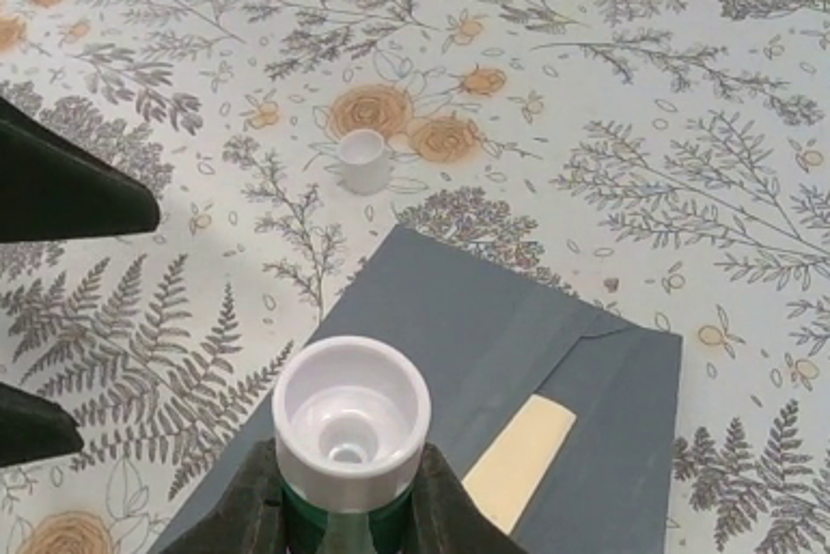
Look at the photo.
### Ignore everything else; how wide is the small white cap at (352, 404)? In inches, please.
0.7 in

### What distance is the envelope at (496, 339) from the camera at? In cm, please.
32.5 cm

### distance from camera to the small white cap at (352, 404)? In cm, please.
10.8 cm

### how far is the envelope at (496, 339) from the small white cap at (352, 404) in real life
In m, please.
0.224 m

